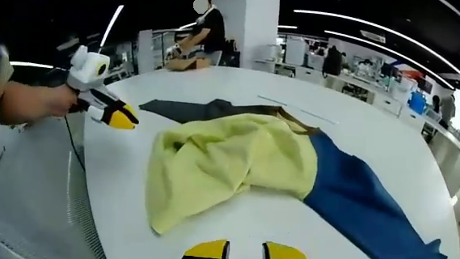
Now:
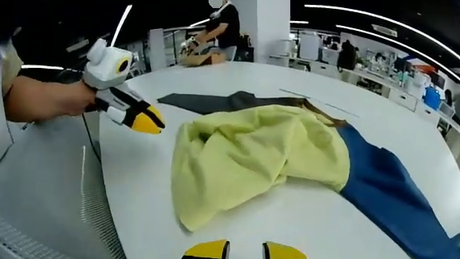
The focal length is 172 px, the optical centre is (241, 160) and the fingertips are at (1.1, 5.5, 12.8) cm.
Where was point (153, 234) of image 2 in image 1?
[128, 235]
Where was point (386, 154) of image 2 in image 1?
[357, 162]
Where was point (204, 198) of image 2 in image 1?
[171, 204]
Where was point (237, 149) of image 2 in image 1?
[206, 158]
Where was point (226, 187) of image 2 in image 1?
[191, 194]
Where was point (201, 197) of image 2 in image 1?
[169, 203]
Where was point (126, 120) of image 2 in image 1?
[104, 117]
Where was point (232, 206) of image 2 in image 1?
[195, 212]
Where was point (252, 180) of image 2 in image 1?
[216, 188]
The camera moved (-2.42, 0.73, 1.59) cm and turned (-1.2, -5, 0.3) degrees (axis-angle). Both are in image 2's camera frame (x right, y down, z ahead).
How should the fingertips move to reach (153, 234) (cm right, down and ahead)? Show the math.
Match in image 1: (128, 235)
Lens distortion: too large to triangulate
Estimated depth ≈ 15.2 cm
Right of the camera ≈ -9.4 cm
Down from the camera ≈ 7.8 cm
Offset = (right, down, depth) - fingertips = (-9.4, 7.8, 15.2) - (1.1, 5.5, 12.8) = (-10.5, 2.3, 2.4) cm
Between the fingers? no
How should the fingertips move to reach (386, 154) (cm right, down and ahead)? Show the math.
Match in image 1: (357, 162)
Lens distortion: too large to triangulate
Estimated depth ≈ 20.6 cm
Right of the camera ≈ 23.7 cm
Down from the camera ≈ -1.0 cm
Offset = (right, down, depth) - fingertips = (23.7, -1.0, 20.6) - (1.1, 5.5, 12.8) = (22.6, -6.5, 7.8) cm
Between the fingers? no
